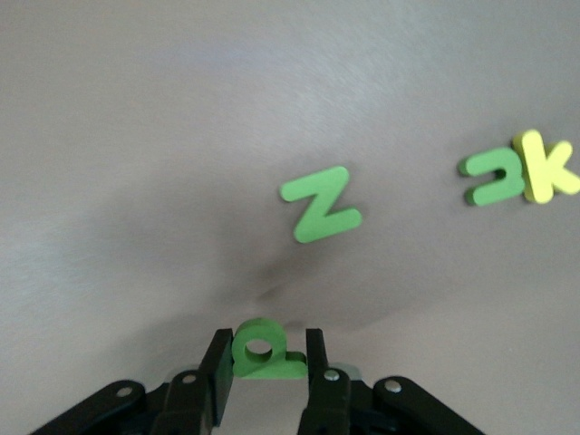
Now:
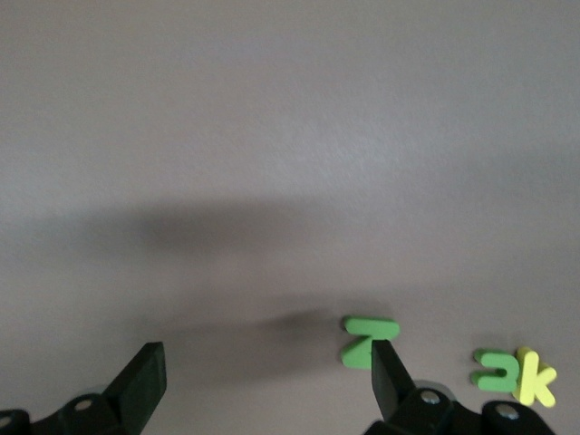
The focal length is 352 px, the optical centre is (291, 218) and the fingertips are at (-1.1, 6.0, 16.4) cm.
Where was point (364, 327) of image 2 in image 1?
[303, 187]
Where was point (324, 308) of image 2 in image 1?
[252, 185]
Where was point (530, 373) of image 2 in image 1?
[537, 161]
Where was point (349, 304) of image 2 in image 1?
[278, 169]
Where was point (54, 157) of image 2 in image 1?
out of view
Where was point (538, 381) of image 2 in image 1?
[551, 165]
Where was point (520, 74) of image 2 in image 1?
out of view
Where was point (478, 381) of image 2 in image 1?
[474, 197]
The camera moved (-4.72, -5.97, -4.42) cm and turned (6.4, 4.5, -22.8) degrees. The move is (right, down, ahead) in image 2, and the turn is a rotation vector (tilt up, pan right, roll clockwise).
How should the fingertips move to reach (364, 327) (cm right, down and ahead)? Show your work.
In image 1: (303, 187)
Lens distortion: small
Corrected for the turn = (303, 187) rotated by (-6.4, -4.5, 22.8) degrees = (279, 227)
Shift in y = 227 − 327 = -100 px
Pixels from centre = 227 − 218 = 9 px
Depth = (focal length × move down − pixels from centre × move ahead) ÷ shift = (352 × (-5.97) − 9 × (-4.42)) ÷ (-100) = (-2101.44 − (-39.78)) ÷ (-100) = -2061.66 ÷ (-100) = 20.6 cm
Right of the camera = (x − centre x) × depth ÷ focal length = (364 − 291) × 20.6 ÷ 352 = 4.3 cm
Down from the camera = (y − centre y) × depth ÷ focal length = (327 − 218) × 20.6 ÷ 352 = 6.4 cm
From the fingertips = (right, down, depth) − fingertips = (4.3, 6.4, 20.6) − (-1.1, 6.0, 16.4) = (5.4, 0.4, 4.2) cm
Between the fingers? no
